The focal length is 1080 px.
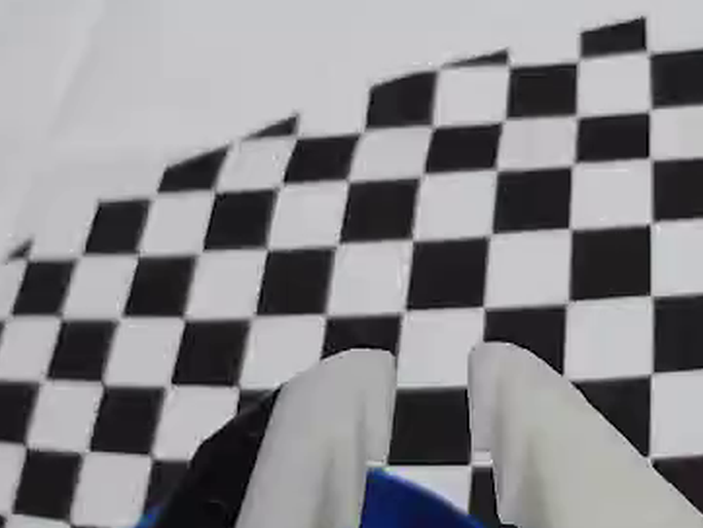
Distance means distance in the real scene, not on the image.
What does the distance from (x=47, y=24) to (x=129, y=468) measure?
197 millimetres

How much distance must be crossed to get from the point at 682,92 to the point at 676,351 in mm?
80

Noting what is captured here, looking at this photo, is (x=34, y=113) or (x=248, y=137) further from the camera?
(x=34, y=113)

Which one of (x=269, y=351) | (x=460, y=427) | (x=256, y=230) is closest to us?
(x=460, y=427)

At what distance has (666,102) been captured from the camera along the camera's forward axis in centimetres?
27.3

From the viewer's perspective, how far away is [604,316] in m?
0.243

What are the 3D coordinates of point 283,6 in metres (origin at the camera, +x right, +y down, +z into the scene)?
(-0.023, -0.084, 0.344)

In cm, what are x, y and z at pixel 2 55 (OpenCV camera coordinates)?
(-13.4, -7.8, 38.3)

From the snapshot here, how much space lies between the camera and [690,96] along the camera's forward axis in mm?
272

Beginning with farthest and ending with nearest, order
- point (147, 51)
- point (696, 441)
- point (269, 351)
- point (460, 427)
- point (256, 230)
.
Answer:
1. point (147, 51)
2. point (256, 230)
3. point (269, 351)
4. point (460, 427)
5. point (696, 441)

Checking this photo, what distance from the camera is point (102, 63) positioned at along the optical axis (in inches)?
14.14

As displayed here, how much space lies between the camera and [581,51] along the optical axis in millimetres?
293

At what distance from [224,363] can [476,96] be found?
0.333 ft

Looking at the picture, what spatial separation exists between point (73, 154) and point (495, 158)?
0.461ft

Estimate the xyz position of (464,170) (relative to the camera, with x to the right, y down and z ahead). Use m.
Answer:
(0.030, -0.025, 0.281)

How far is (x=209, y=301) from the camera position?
0.285 m

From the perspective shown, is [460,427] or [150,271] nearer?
[460,427]

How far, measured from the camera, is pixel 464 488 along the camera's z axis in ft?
0.763

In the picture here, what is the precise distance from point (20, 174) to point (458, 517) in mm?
213

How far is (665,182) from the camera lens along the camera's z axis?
257 mm

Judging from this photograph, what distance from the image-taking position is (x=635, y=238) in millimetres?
251

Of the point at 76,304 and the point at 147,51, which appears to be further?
the point at 147,51

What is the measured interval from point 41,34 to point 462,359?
0.223m
